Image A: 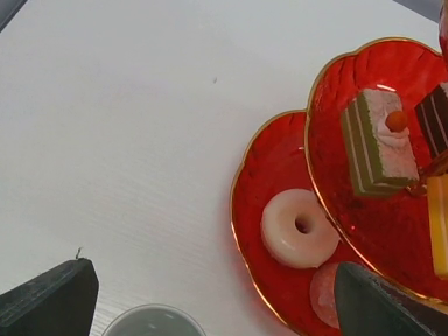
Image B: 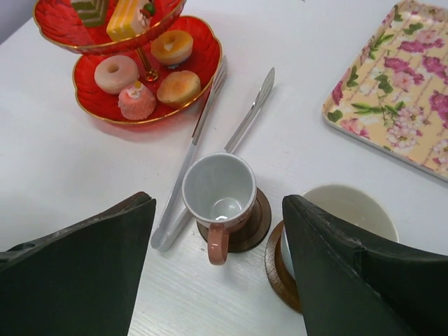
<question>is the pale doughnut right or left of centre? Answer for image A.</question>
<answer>Right</answer>
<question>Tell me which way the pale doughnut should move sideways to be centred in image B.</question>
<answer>Right</answer>
